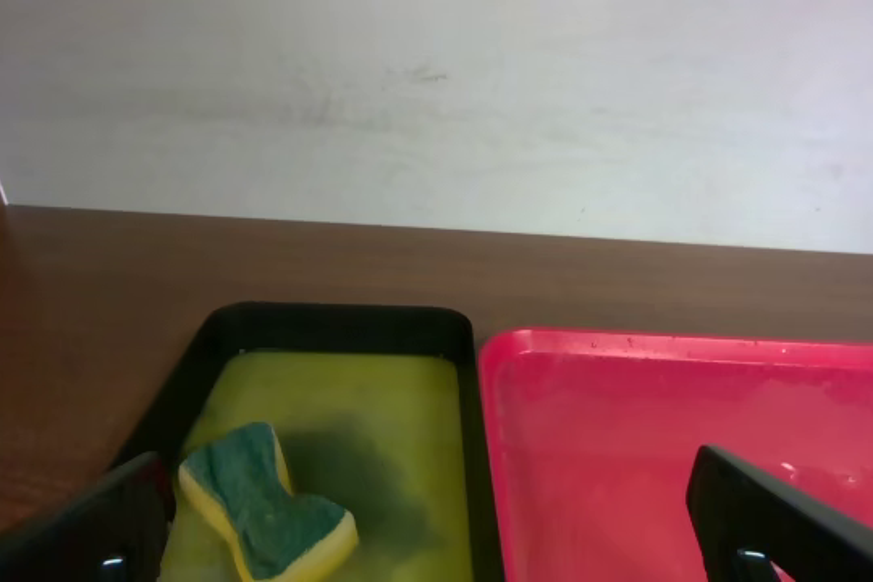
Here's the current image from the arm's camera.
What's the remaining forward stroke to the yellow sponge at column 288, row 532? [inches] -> about 3.8 in
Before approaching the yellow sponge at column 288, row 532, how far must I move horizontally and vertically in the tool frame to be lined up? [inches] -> left by 2.6 in, then down by 5.2 in
